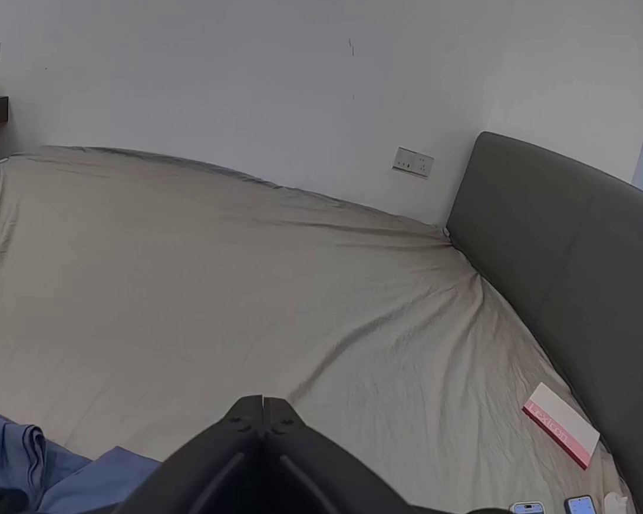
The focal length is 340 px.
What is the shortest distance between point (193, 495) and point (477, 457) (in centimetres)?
57.0

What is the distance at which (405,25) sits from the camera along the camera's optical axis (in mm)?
1179

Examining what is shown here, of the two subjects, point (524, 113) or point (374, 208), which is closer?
point (524, 113)

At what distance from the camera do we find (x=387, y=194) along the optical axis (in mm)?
1518

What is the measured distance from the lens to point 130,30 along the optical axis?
1053mm

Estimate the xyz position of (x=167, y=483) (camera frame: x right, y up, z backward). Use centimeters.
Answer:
(-3.2, -5.1, -5.8)

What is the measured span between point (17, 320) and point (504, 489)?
0.841 m

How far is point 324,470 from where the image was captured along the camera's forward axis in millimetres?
70

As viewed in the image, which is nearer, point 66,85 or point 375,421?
point 375,421

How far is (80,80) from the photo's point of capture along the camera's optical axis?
1109 mm

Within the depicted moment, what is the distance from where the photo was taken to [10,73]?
99.9 cm

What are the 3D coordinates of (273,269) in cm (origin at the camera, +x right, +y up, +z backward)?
(-11.2, -3.1, -78.7)

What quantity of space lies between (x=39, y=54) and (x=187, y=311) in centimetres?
156.8

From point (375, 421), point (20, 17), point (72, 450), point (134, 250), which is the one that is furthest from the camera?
point (20, 17)

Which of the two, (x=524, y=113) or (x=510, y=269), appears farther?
(x=524, y=113)

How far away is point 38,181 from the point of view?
32.92 inches

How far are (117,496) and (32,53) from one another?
1843 mm

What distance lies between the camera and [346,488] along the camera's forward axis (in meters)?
0.064

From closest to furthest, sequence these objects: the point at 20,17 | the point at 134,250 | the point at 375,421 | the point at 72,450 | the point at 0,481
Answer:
the point at 0,481
the point at 72,450
the point at 375,421
the point at 134,250
the point at 20,17

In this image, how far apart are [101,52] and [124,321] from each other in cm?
132.4

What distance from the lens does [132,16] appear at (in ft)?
3.365

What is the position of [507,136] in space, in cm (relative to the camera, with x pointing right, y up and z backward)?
(81.3, 50.4, -125.9)

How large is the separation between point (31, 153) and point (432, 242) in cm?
178.8
